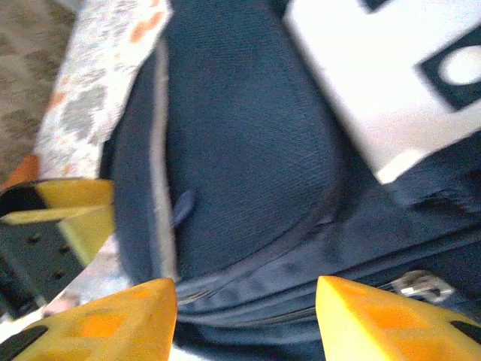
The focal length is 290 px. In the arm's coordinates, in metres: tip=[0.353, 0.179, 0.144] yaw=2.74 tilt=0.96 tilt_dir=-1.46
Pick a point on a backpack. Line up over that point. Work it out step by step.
Backpack: at (231, 153)
Spot straight below the gripper: (303, 290)
Offset right in the image ≈ -0.030 m
Offset up in the image ≈ 0.069 m
Image right, in the arm's axes = (cos(yaw), sin(yaw)) = (cos(2.74), sin(2.74)) = (-0.920, 0.391)
Image up, in the arm's axes = (-sin(yaw), cos(yaw)) = (-0.391, -0.920)
Move = offset right · image right + offset up · image up = -0.030 · (-0.920, 0.391) + 0.069 · (-0.391, -0.920) = (0.001, -0.075) m
Target = tip + move = (0.353, 0.179) + (0.001, -0.075) = (0.354, 0.104) m
Distance to move = √(0.001² + (-0.075)²) = 0.075 m
Lined up before moving (within 0.02 m)? 0.075 ≥ 0.02, so no
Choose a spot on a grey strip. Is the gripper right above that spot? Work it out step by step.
Grey strip: at (162, 210)
Spot straight below the gripper: (303, 290)
Offset right in the image ≈ -0.080 m
Offset up in the image ≈ 0.045 m
Image right, in the arm's axes = (cos(yaw), sin(yaw)) = (cos(2.74), sin(2.74)) = (-0.920, 0.391)
Image up, in the arm's axes = (-sin(yaw), cos(yaw)) = (-0.391, -0.920)
Move = offset right · image right + offset up · image up = -0.080 · (-0.920, 0.391) + 0.045 · (-0.391, -0.920) = (0.056, -0.073) m
Target = tip + move = (0.353, 0.179) + (0.056, -0.073) = (0.409, 0.106) m
Distance to move = √(0.056² + (-0.073)²) = 0.092 m
Lined up (within 0.02 m)? 0.092 ≥ 0.02, so no
